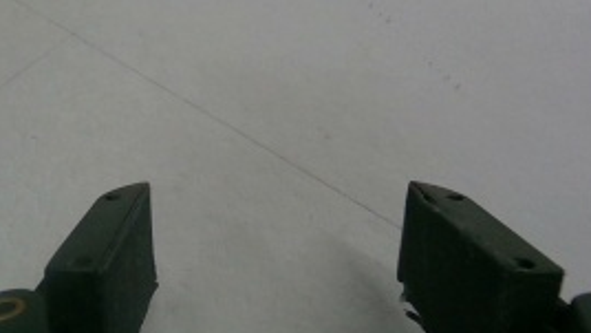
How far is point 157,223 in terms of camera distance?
0.122m

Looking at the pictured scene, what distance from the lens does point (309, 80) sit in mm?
156

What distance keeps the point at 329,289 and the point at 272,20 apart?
9.7 cm

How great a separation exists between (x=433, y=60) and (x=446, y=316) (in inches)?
4.14

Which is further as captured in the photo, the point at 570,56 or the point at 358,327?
the point at 570,56

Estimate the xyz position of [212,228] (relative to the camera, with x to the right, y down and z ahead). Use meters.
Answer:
(-0.022, 0.016, 0.123)

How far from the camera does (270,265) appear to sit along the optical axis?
0.119m

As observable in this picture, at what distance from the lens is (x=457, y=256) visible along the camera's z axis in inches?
3.13

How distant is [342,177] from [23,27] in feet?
0.394

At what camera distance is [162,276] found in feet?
0.375

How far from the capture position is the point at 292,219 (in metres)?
0.127

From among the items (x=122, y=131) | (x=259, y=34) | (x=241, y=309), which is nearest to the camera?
(x=241, y=309)

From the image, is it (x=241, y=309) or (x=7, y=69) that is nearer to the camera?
(x=241, y=309)

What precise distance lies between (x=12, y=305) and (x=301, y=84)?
111 millimetres

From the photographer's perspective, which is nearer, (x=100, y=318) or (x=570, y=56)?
(x=100, y=318)

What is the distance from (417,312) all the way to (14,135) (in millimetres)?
119

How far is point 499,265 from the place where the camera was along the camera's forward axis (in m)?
0.070

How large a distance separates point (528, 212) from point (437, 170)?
0.026 m

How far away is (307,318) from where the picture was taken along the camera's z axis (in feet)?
0.372

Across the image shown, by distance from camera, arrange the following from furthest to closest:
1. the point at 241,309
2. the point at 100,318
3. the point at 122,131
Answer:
the point at 122,131 → the point at 241,309 → the point at 100,318

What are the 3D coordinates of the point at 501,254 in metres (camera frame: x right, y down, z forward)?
(0.029, 0.013, 0.072)

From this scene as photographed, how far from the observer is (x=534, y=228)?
5.28 inches

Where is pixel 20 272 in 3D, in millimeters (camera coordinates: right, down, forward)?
(-68, 26, 110)
